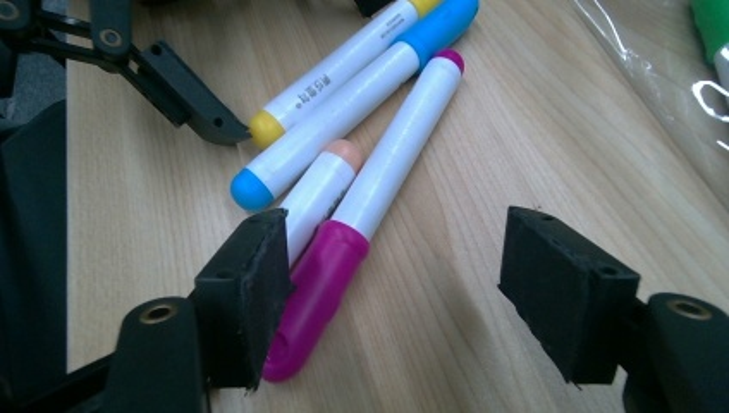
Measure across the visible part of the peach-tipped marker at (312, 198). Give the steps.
True size ≈ 1.4 cm
Edge pixels: (296, 186), (331, 212)
Apparent size = √((331 - 296)² + (212 - 186)²) = 44 px
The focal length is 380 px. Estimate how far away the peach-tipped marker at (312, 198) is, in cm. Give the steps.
Distance from the camera = focal length · true size / apparent size = 380 · 1.4 / 44 = 12.1 cm
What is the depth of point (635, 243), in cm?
12.5
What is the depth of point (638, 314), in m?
0.065
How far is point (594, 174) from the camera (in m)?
0.137
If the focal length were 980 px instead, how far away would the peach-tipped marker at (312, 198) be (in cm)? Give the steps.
Distance from the camera = focal length · true size / apparent size = 980 · 1.4 / 44 = 31.2 cm
